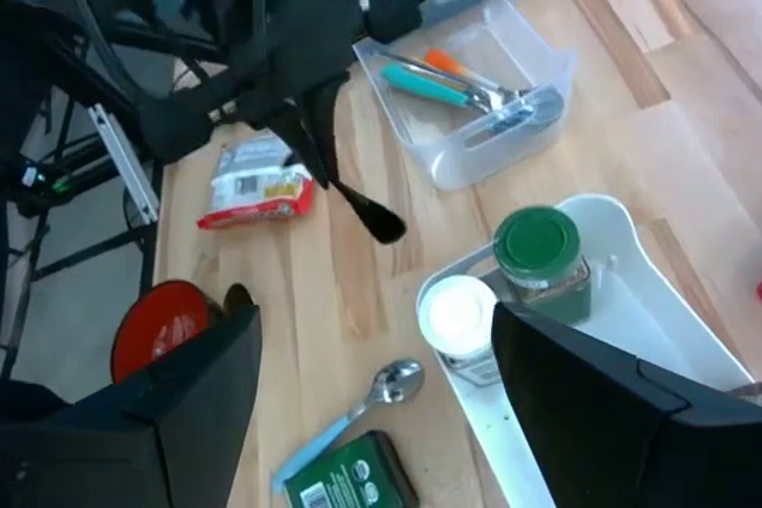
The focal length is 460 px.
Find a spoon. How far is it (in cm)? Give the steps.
Pixel: (397, 383)
Endpoints: (284, 463), (420, 365)
Size in pixels = √((420 − 284)² + (463 − 365)²) = 168 px
Real size ≈ 13.9 cm
Distance = focal length × real size ÷ size in pixels = 460 × 13.9 ÷ 168 = 38.1 cm
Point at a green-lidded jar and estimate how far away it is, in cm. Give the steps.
Pixel: (541, 261)
Endpoints: (509, 279), (580, 255)
Size in pixels = √((580 − 509)² + (279 − 255)²) = 75 px
Real size ≈ 3.7 cm
Distance = focal length × real size ÷ size in pixels = 460 × 3.7 ÷ 75 = 22.7 cm
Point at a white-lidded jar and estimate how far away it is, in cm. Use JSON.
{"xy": [460, 298], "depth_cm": 25.1}
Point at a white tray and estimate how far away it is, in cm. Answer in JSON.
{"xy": [645, 322], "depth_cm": 30.4}
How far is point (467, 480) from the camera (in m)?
0.31
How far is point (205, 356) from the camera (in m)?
0.08
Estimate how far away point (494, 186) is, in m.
0.40
